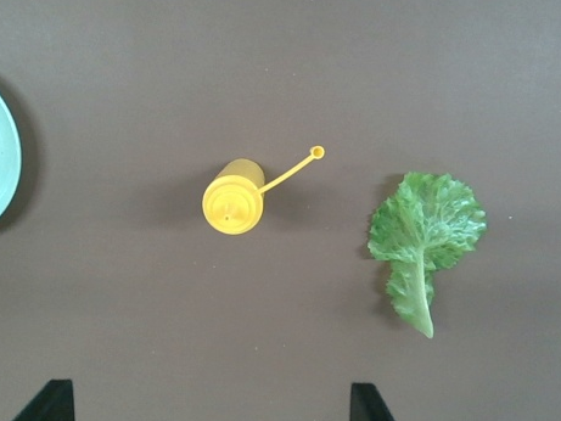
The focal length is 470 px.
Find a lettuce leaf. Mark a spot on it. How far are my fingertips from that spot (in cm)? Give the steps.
Where the fingertips would meet: at (216, 393), depth ≈ 16.4 cm
Lettuce leaf: at (430, 223), depth ≈ 48.8 cm
Ahead = object depth - fingertip depth = 48.8 - 16.4 = 32.4 cm
Right of the fingertips ≈ 20.0 cm
Down from the fingertips ≈ -5.9 cm
Total distance = √(ahead² + right² + down²) = √(32.4² + 20.0² + (-5.9)²) = 38.5 cm
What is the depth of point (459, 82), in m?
0.47
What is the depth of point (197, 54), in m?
0.47
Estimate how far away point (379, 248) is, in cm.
50.5
